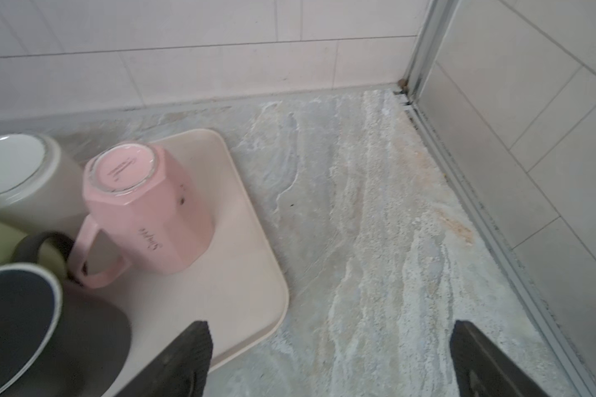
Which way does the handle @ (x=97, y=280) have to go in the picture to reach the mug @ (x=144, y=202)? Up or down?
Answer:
Up.
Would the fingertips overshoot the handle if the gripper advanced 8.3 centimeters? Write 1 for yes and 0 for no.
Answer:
0
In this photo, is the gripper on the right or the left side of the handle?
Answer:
Right.
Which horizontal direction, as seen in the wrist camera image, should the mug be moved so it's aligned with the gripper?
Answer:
Right.
